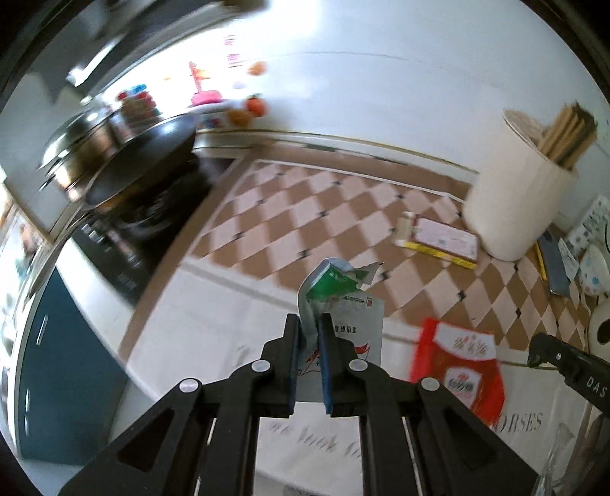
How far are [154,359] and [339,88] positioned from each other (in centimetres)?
57.0

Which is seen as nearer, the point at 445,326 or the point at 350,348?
the point at 350,348

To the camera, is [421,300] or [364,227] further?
[364,227]

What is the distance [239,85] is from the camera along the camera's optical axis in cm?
41.1

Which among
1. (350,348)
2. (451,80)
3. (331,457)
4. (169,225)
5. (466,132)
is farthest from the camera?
(169,225)

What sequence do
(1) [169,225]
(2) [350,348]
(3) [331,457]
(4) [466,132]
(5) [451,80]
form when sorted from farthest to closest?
(1) [169,225] → (4) [466,132] → (5) [451,80] → (3) [331,457] → (2) [350,348]

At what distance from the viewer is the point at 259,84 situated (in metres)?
0.398

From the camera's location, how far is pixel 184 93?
457mm

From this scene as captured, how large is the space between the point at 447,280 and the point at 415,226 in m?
0.101

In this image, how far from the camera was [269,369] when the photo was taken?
7.3cm

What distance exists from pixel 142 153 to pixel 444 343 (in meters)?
0.722

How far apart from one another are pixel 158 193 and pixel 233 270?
0.731ft

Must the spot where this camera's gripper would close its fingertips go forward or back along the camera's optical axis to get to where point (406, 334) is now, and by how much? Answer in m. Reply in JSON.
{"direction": "forward", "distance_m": 0.144}

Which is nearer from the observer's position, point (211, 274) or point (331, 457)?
point (331, 457)

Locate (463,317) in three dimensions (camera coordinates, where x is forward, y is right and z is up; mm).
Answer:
(272, 225, -88)

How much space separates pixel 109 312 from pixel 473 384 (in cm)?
63.0

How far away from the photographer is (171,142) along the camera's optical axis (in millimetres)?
436

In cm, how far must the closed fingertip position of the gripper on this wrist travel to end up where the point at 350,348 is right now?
4.5

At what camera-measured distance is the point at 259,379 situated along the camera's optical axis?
69mm

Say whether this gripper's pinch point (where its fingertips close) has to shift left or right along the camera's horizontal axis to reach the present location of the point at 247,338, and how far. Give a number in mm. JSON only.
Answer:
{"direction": "left", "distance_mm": 80}

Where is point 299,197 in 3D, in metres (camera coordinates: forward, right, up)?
(0.424, -0.013, 0.108)

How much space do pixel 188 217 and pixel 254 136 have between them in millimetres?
263

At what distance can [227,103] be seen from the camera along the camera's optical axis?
46.5cm

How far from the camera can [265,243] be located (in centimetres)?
37.6

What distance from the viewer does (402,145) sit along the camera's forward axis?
0.411 metres

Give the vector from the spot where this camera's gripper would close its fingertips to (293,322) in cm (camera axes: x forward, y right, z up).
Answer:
(-2.4, -0.6, 0.4)

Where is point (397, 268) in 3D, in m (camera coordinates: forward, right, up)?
(0.328, 0.134, -0.018)
